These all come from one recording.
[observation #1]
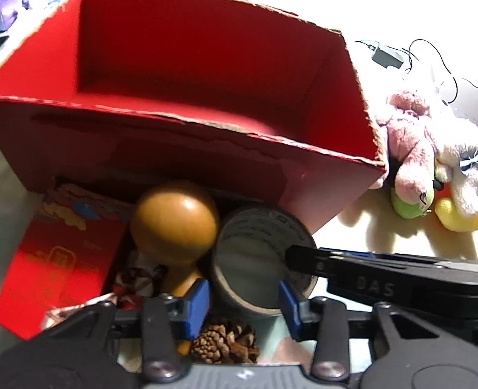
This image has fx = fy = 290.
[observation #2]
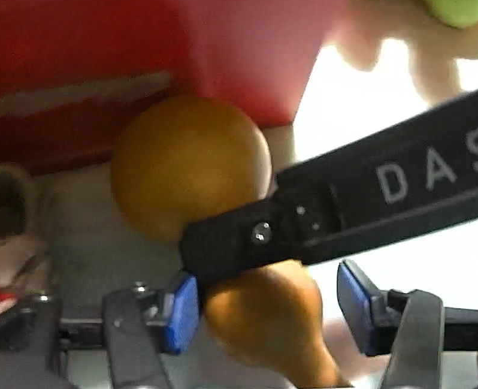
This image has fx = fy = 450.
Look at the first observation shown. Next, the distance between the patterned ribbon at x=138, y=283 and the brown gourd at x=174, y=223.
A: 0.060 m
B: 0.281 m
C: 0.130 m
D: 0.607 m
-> A
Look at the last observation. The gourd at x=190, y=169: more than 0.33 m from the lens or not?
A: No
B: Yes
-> A
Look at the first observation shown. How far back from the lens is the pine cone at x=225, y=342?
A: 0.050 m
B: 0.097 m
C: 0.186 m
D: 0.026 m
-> C
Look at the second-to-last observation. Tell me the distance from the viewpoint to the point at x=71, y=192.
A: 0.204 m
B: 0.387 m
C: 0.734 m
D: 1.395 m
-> A
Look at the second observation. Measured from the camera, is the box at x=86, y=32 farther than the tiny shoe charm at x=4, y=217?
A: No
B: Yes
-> A
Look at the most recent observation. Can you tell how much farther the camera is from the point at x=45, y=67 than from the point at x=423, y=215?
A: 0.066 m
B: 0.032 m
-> A
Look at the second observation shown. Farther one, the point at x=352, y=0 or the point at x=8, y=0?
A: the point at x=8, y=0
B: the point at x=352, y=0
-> B
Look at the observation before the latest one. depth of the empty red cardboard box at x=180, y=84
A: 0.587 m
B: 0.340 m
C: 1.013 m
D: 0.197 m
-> B
